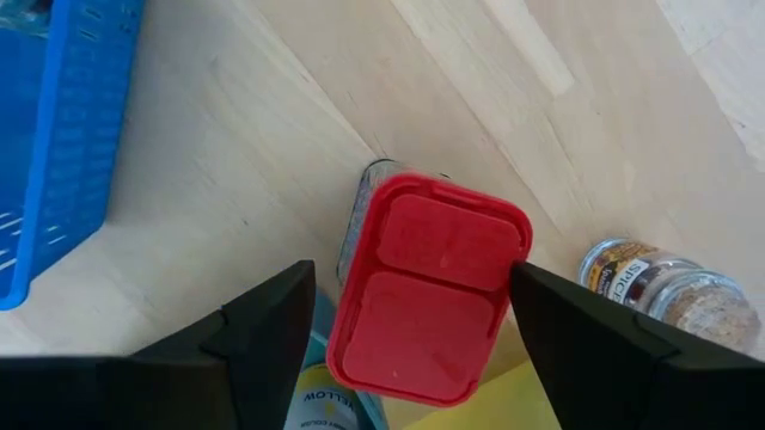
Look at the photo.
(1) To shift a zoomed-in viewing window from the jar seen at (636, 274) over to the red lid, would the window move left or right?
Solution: left
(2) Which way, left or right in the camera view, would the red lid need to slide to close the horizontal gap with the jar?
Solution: right
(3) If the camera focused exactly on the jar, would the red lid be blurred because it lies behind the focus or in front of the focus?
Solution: in front of the focus
